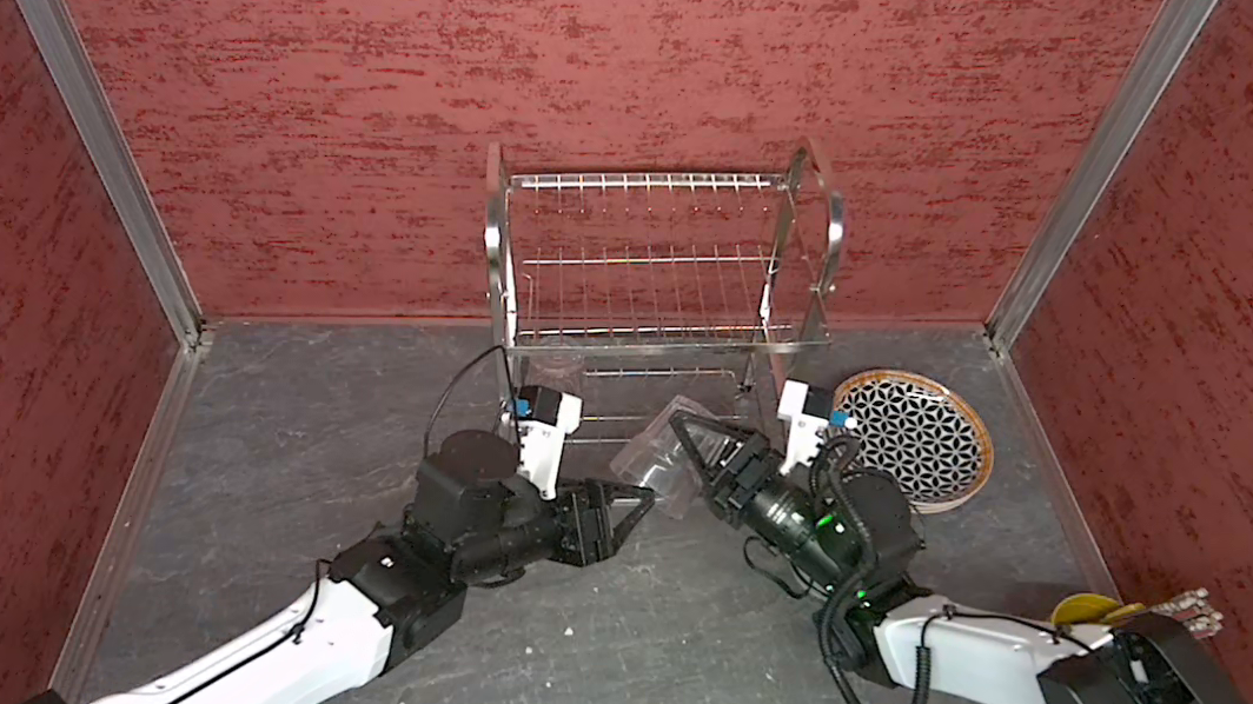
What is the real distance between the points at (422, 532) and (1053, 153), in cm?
92.2
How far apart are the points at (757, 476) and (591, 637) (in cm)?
31.4
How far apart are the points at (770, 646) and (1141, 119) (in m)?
0.741
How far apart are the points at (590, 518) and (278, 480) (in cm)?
53.7
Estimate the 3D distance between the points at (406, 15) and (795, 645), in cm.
79.6
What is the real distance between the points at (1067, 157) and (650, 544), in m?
0.704
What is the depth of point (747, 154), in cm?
104.5
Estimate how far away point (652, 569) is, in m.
0.988
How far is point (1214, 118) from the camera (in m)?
0.886
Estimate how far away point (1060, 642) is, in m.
0.528
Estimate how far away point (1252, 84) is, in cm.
83.1
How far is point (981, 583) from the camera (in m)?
0.987
